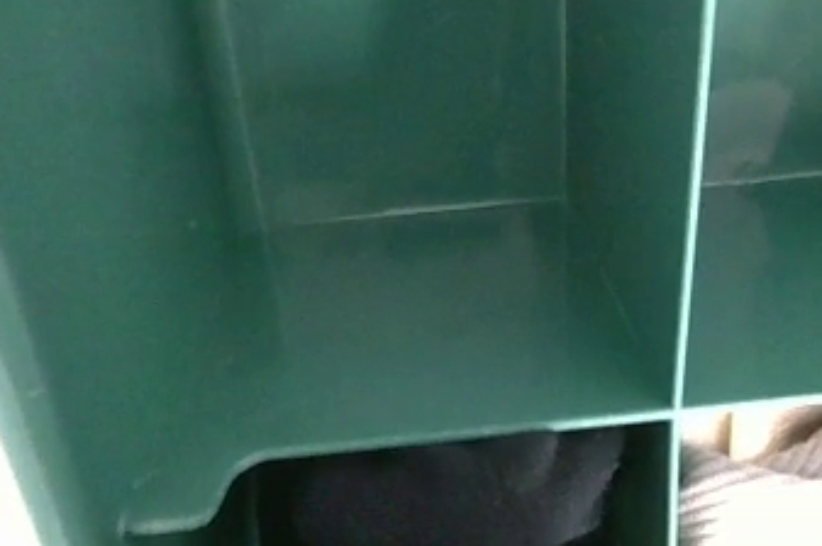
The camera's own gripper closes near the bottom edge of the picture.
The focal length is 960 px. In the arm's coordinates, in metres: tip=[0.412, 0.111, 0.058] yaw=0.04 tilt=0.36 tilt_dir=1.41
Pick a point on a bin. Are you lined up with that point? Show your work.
Bin: pixel (310, 140)
Going straight down, the gripper lands at: (435, 538)
Error right in the picture ≈ -0.018 m
Error up in the picture ≈ 0.054 m
Picture right, in the arm's axes = (cos(yaw), sin(yaw)) = (cos(0.04), sin(0.04)) = (0.999, 0.040)
Picture up, in the arm's axes = (-sin(yaw), cos(yaw)) = (-0.040, 0.999)
Move = error right * picture right + error up * picture up = -0.018 * (0.999, 0.040) + 0.054 * (-0.040, 0.999) = (-0.020, 0.053) m
Target = tip + move = (0.412, 0.111) + (-0.020, 0.053) = (0.392, 0.164) m
Length of the move = sqrt((-0.020)^2 + 0.053^2) = 0.057 m
Lined up (within 0.02 m)? 0.057 >= 0.02, so no
